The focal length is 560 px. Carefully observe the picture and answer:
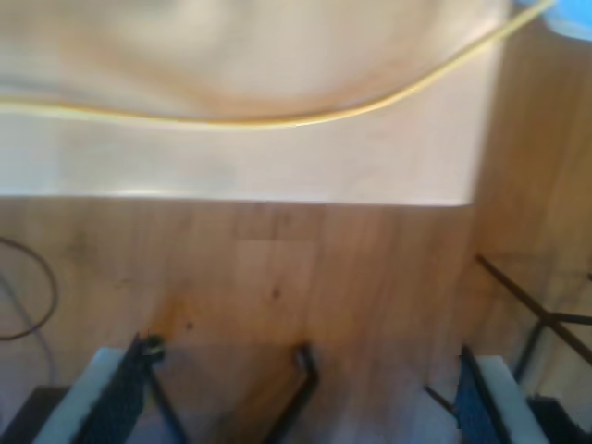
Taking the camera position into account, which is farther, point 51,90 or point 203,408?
point 203,408

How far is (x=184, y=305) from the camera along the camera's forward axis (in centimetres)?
57.7

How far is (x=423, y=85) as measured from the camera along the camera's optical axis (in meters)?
0.349

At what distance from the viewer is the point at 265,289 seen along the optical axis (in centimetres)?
58.9

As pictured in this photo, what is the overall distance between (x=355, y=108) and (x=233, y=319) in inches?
12.86

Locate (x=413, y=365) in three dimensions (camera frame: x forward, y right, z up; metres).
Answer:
(0.696, 0.137, -0.181)

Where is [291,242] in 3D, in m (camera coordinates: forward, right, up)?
(0.555, -0.011, -0.023)

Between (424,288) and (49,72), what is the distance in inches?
17.22

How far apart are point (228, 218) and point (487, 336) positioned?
0.354 meters

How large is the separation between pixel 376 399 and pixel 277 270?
0.847 feet

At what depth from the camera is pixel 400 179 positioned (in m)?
0.387

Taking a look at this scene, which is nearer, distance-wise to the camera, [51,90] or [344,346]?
[51,90]

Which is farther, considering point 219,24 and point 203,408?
point 203,408

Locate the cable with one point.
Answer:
(277, 120)

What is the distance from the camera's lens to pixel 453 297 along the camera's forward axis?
2.057 feet

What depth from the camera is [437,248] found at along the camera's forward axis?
0.582 meters

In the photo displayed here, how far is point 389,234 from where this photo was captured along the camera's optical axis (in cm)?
56.4

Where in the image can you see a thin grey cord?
[22, 312]

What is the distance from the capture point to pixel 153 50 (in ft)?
0.990
